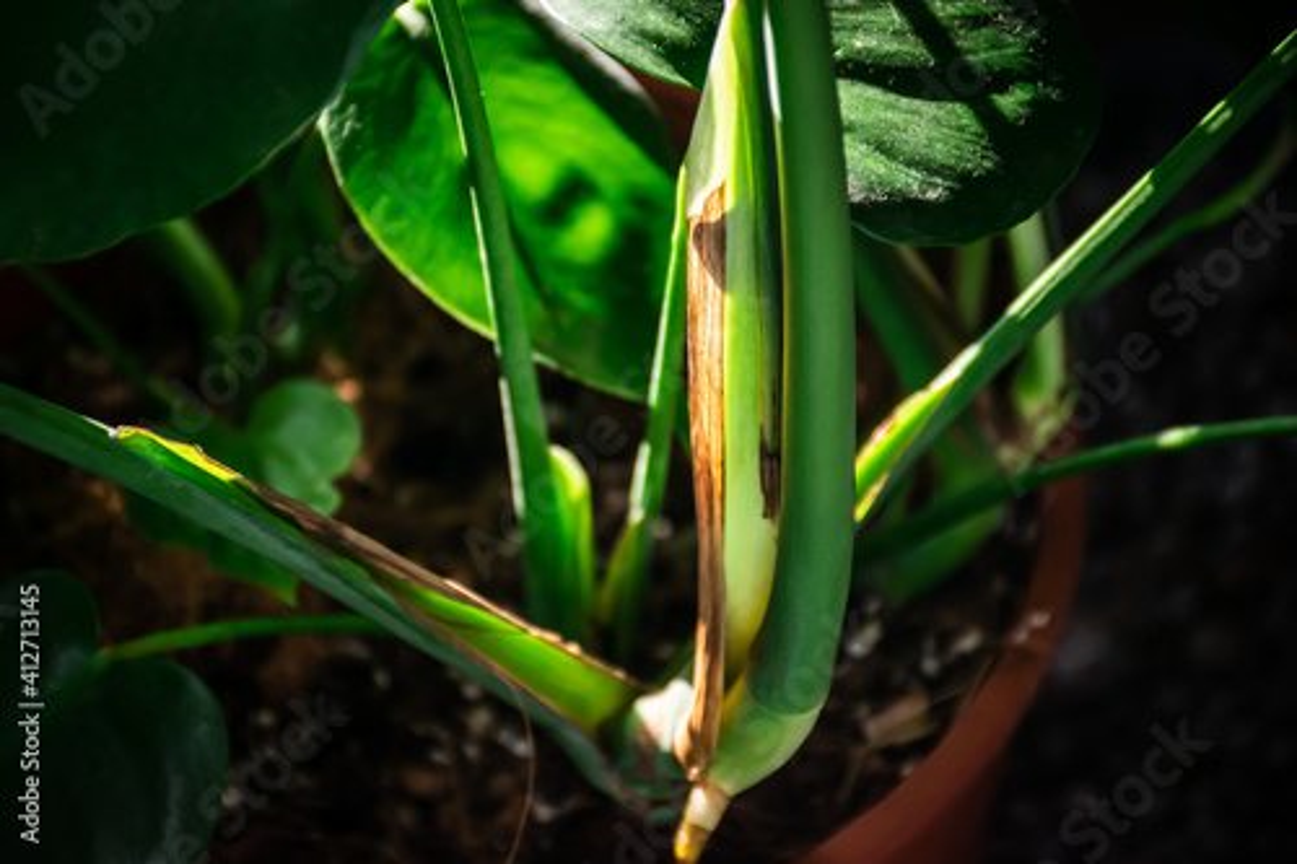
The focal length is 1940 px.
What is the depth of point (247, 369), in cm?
37.0
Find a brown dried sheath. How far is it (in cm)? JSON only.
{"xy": [709, 476], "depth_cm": 26.5}
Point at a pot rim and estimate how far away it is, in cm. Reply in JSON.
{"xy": [981, 720], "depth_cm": 32.2}
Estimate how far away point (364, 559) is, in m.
0.27
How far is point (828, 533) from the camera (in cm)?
25.4
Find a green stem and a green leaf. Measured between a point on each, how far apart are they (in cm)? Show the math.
Green stem: pixel (649, 452), depth ~ 30.8 cm
Green leaf: pixel (273, 457), depth ~ 32.0 cm
Gap in the image plane ~ 6.2 cm
Depth gap = 32.0 - 30.8 = 1.2 cm
Distance = sqrt(gap in the image plane**2 + depth gap**2) = sqrt(6.2**2 + 1.2**2) = 6.3 cm
